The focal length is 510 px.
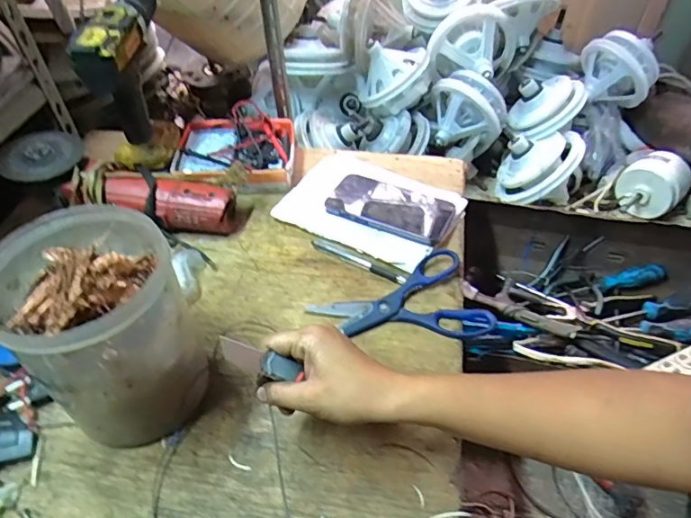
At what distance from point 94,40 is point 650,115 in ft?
2.975

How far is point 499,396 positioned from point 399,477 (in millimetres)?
133

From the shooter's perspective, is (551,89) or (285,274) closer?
(285,274)

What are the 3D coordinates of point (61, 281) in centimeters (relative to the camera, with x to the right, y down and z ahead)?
(-22.2, 1.8, 40.9)

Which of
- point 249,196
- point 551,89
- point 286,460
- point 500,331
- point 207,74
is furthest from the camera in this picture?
point 207,74

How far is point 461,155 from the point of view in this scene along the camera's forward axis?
927 mm

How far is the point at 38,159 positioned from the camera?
0.631 metres

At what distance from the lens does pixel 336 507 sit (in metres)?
0.435

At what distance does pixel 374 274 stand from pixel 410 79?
450 mm

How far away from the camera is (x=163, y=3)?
2.514 feet

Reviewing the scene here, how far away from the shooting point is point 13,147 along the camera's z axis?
647 mm

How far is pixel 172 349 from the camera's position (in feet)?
1.429

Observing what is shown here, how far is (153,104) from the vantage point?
105.3cm

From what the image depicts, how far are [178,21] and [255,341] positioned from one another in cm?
55.8

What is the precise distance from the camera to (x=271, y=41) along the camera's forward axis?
0.747 metres

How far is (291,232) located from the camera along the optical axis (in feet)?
2.170

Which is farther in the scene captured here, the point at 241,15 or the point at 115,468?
the point at 241,15

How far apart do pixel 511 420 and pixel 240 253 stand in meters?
0.390

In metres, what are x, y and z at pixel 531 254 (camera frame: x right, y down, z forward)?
(0.331, -0.007, 0.891)

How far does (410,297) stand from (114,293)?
31.1cm

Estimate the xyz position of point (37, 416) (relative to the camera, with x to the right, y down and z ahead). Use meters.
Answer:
(-0.291, 0.150, 0.495)

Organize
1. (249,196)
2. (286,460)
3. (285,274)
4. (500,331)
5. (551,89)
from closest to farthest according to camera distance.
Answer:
(286,460)
(285,274)
(249,196)
(500,331)
(551,89)

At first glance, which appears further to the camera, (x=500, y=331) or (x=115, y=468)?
(x=500, y=331)
